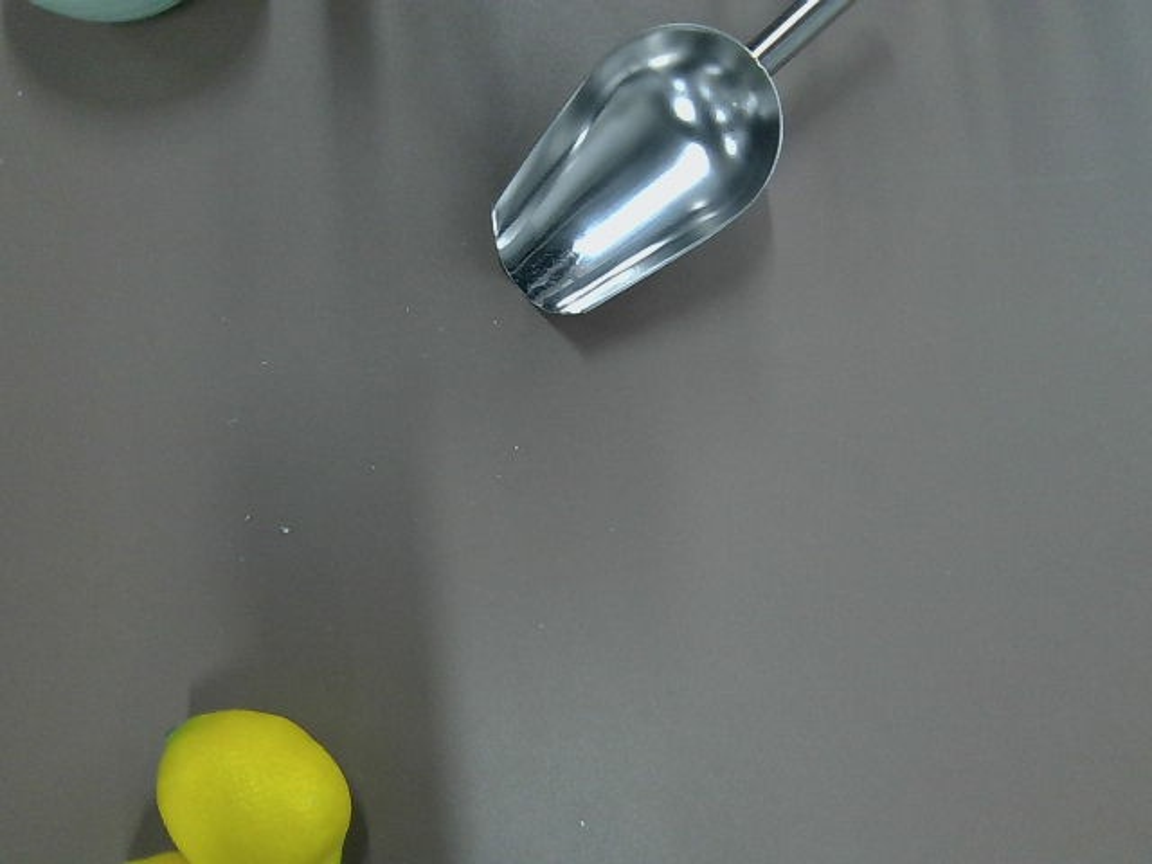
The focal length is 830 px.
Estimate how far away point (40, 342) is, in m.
0.406
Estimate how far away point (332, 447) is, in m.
0.402
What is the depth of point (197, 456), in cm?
40.2
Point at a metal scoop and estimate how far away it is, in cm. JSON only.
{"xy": [639, 162], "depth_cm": 39.0}
